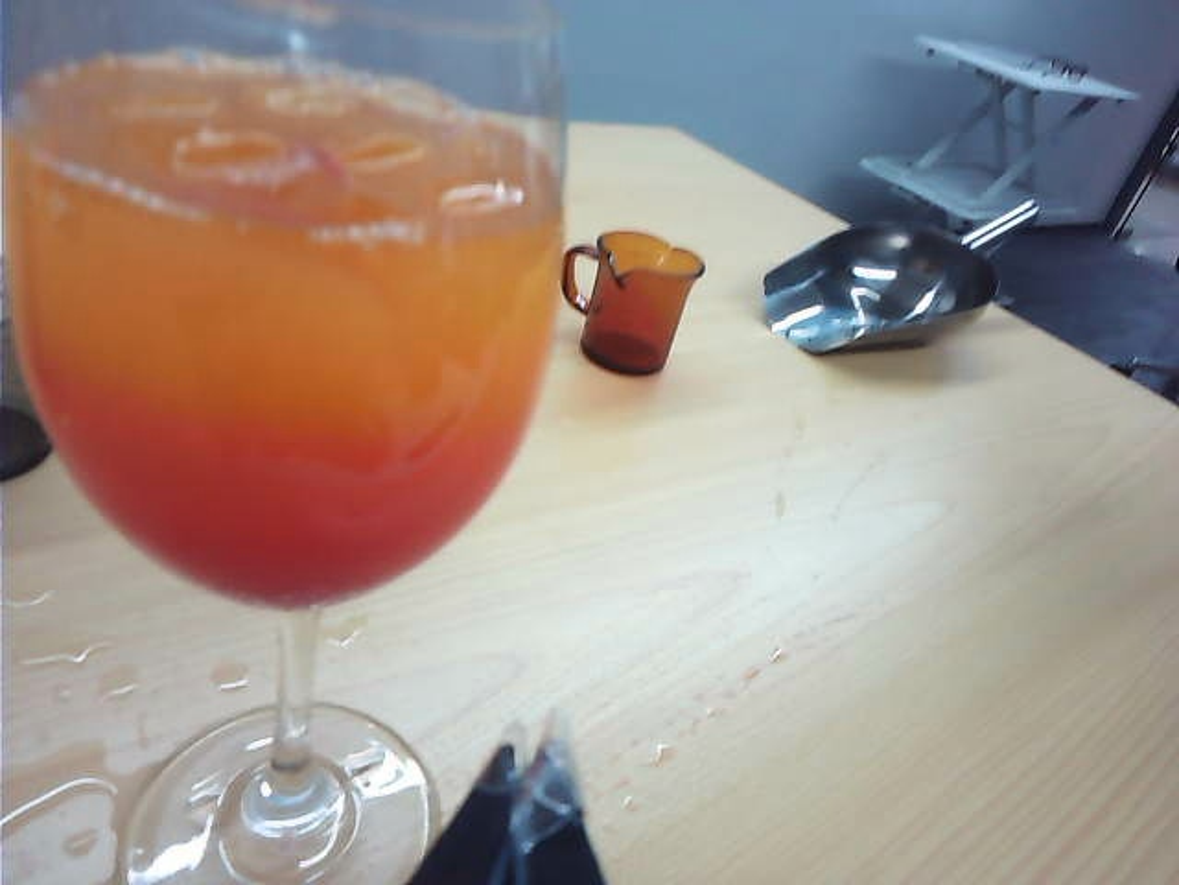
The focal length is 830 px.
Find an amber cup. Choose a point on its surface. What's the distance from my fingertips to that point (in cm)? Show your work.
Where the fingertips would meet: pixel (523, 780), depth ~ 9.5 cm
Amber cup: pixel (630, 301), depth ~ 42.7 cm
Ahead = object depth - fingertip depth = 42.7 - 9.5 = 33.2 cm
Right of the fingertips ~ 2.2 cm
Down from the fingertips ~ -11.1 cm
Straight-line distance = sqrt(ahead**2 + right**2 + down**2) = sqrt(33.2**2 + 2.2**2 + (-11.1)**2) = 35.1 cm
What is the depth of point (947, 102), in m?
3.076
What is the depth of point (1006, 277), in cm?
350.0
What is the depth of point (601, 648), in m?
0.288
